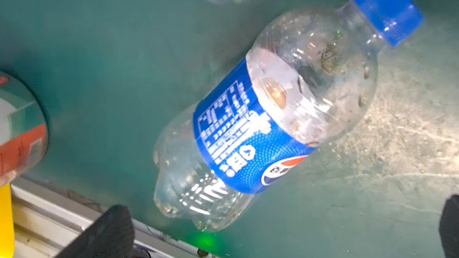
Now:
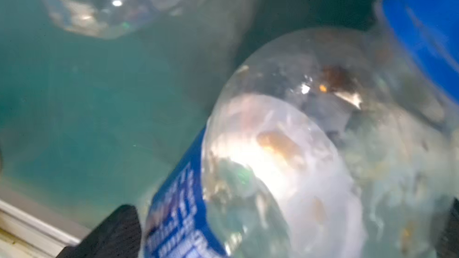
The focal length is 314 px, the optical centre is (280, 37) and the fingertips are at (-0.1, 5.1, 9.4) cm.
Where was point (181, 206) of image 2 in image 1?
[235, 103]
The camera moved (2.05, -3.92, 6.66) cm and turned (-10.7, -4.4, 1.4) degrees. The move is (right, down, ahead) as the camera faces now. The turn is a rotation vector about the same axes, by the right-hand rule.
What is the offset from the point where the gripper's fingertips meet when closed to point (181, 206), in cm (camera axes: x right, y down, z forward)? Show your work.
Match in image 1: (235, 103)
Lens distortion: small
With the camera's turn undone = (235, 103) rotated by (10.7, 4.4, -1.4) degrees = (261, 44)
Shift in y = 44 - 206 = -162 px
Pixels from centre = 44 - 37 = 7 px
Depth = (focal length * move down - pixels from centre * move ahead) / shift = (314 * (-3.92) - 7 * 6.66) / (-162) = (-1230.88 - 46.62) / (-162) = -1277.5 / (-162) = 7.9 cm
Right of the camera ≈ -2.5 cm
Down from the camera ≈ 3.9 cm
From the fingertips = (right, down, depth) - fingertips = (-2.5, 3.9, 7.9) - (-0.1, 5.1, 9.4) = (-2.4, -1.2, -1.5) cm
If I closed now, would that point be between the fingertips? maybe
